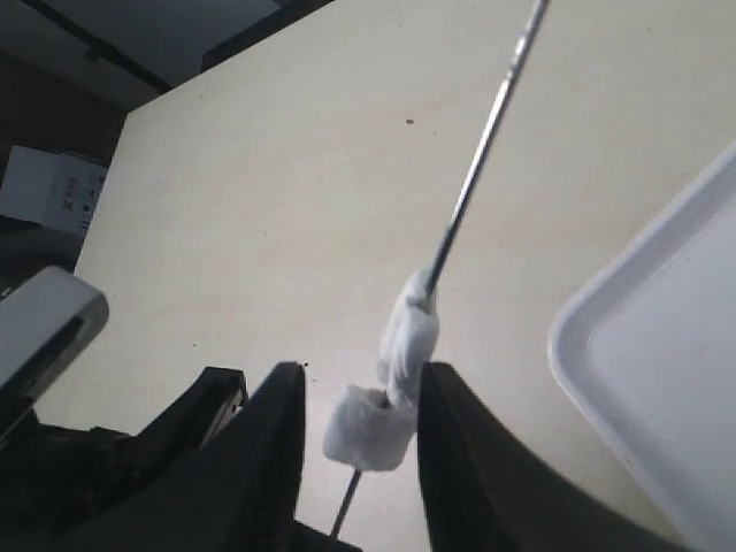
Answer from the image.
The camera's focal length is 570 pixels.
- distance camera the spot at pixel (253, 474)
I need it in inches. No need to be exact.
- 3 inches.
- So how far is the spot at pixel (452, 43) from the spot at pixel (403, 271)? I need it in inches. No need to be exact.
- 7 inches.
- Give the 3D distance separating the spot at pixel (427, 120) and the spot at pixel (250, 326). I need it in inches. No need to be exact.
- 9 inches.
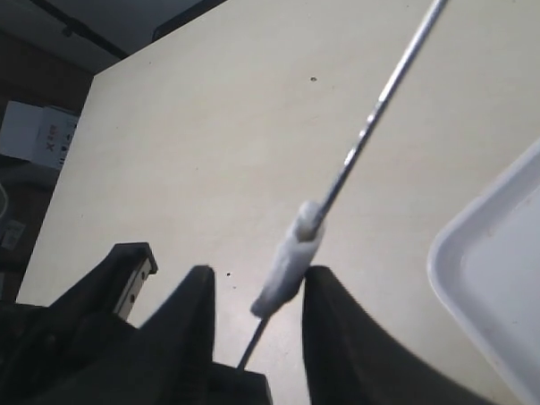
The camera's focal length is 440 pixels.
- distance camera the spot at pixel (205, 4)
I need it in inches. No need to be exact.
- 45 inches.
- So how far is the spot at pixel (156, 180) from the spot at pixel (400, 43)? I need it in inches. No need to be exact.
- 14 inches.
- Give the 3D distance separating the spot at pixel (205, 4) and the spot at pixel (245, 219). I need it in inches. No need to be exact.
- 36 inches.
